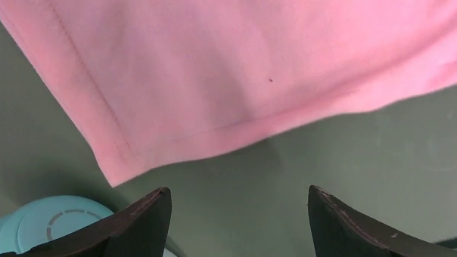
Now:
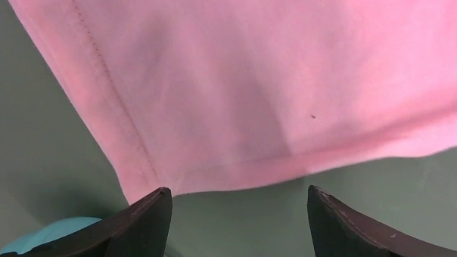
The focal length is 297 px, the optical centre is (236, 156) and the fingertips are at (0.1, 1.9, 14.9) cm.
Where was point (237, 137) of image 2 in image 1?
[203, 106]
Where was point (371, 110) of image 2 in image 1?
[322, 70]
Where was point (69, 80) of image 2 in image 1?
[39, 58]
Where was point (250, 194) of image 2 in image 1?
[222, 161]
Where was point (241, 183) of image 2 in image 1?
[212, 151]
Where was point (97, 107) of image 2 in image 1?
[69, 83]
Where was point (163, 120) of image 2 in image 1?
[133, 92]
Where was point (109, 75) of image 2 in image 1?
[77, 51]
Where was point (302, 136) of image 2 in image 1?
[263, 100]
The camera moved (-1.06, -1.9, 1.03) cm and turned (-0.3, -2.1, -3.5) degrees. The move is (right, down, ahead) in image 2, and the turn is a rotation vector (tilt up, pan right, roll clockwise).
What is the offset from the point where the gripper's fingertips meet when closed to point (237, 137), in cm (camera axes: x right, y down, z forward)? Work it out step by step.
Match in image 1: (203, 106)
Lens distortion: small
With the camera's turn undone = (203, 106) rotated by (0.3, 2.1, 3.5) degrees = (217, 103)
Parallax in y = 103 - 137 = -34 px
Pixels from centre = 103 - 156 = -53 px
Depth = (focal length · move down - pixels from centre · move ahead) / parallax = (297 · (-1.9) - (-53) · 1.03) / (-34) = (-564.3 - (-54.59)) / (-34) = -509.71 / (-34) = 15.0 cm
Right of the camera = (x - centre x) · depth / focal length = (237 - 236) · 15.0 / 297 = 0.1 cm
Down from the camera = (y - centre y) · depth / focal length = (137 - 156) · 15.0 / 297 = -1.0 cm
Offset = (right, down, depth) - fingertips = (0.1, -1.0, 15.0) - (0.1, 1.9, 14.9) = (0.0, -2.9, 0.1) cm
Between the fingers? no
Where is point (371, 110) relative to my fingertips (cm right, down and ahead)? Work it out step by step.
Match in image 1: (322, 70)
Lens distortion: small
With the camera's turn undone = (322, 70) rotated by (0.3, 2.1, 3.5) degrees = (339, 73)
Parallax in y = 73 - 110 = -37 px
Pixels from centre = 73 - 156 = -83 px
Depth = (focal length · move down - pixels from centre · move ahead) / parallax = (297 · (-1.9) - (-83) · 1.03) / (-37) = (-564.3 - (-85.49)) / (-37) = -478.81 / (-37) = 12.9 cm
Right of the camera = (x - centre x) · depth / focal length = (371 - 236) · 12.9 / 297 = 5.9 cm
Down from the camera = (y - centre y) · depth / focal length = (110 - 156) · 12.9 / 297 = -2.0 cm
Offset = (right, down, depth) - fingertips = (5.9, -2.0, 12.9) - (0.1, 1.9, 14.9) = (5.8, -3.9, -2.0) cm
Between the fingers? no
